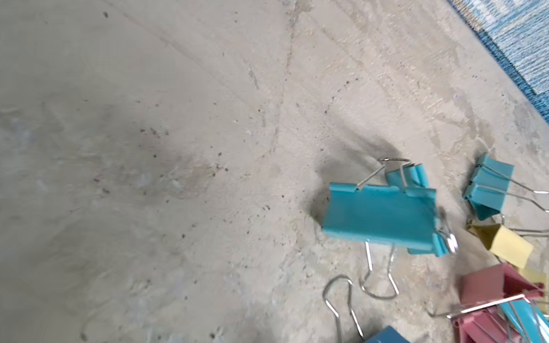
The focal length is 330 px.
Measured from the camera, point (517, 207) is 281 millimeters away.
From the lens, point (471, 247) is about 231 millimeters away.
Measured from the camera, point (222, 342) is 131 millimeters away.
